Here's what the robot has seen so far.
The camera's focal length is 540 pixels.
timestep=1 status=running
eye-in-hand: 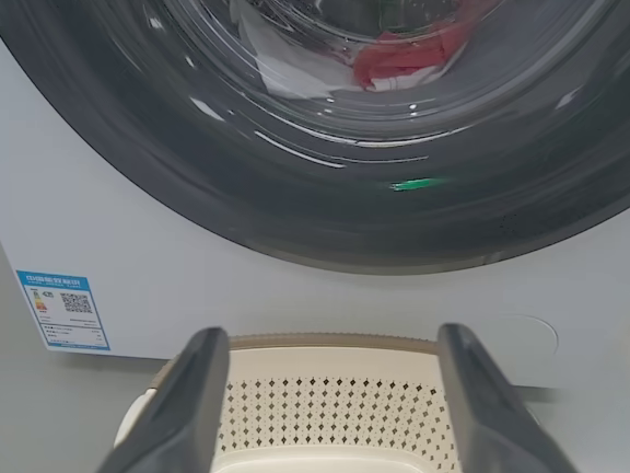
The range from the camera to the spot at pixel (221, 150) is 34.5 cm.
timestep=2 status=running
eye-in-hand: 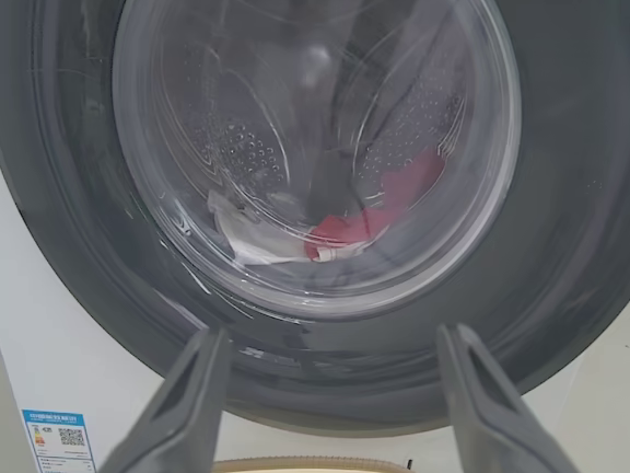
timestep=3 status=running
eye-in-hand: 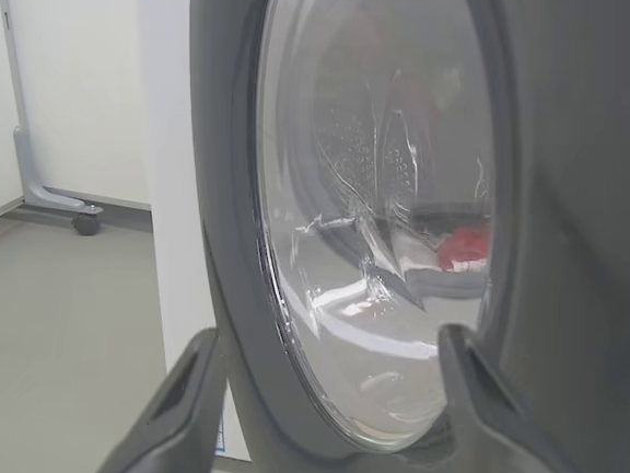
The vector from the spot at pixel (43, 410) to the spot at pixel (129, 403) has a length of 10.4 cm.
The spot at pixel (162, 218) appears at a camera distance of 49.8 cm.
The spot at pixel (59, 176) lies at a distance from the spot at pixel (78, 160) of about 6.6 cm.
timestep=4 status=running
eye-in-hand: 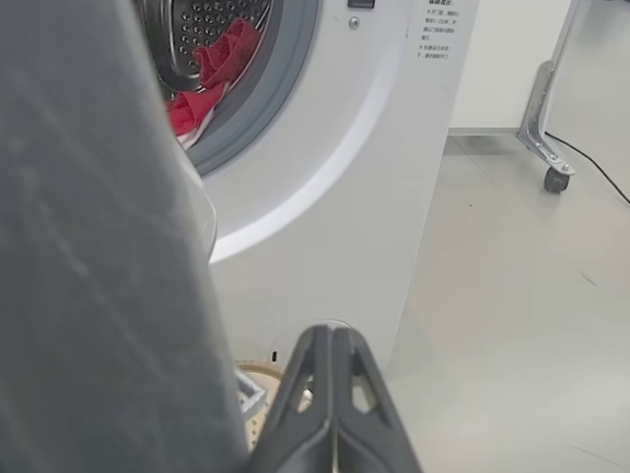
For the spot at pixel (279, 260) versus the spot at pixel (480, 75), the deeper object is the spot at pixel (480, 75).
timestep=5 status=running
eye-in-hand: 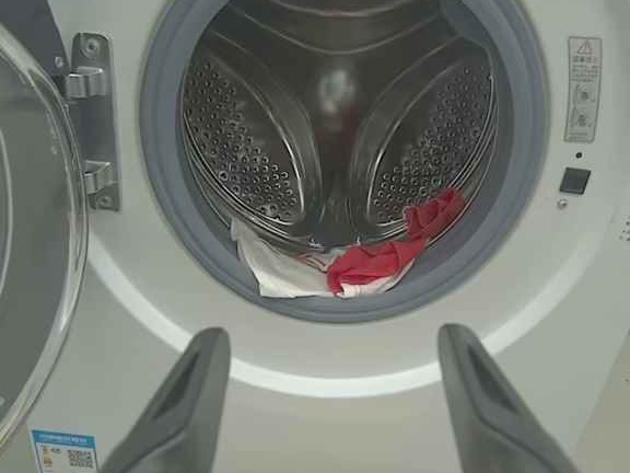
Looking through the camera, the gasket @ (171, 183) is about 43.5 cm away.
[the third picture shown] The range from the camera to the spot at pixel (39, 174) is 116.1 cm.
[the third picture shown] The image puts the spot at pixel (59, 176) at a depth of 115.1 cm.
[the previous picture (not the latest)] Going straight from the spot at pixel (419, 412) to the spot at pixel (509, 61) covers 77.9 cm.
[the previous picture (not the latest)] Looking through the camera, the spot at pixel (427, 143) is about 47.0 cm away.
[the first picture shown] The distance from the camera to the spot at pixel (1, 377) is 50.6 cm.
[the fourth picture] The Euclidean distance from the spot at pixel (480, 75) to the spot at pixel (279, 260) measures 82.9 cm.
